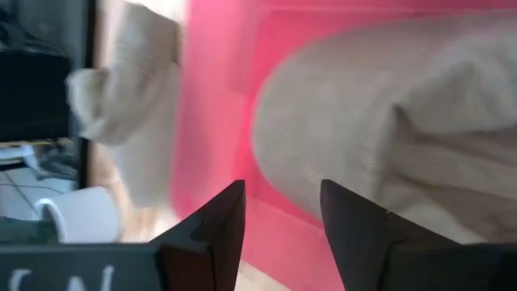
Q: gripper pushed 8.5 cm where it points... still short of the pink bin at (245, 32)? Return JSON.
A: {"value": true}
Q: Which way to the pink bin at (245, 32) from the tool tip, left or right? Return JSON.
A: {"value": "left"}
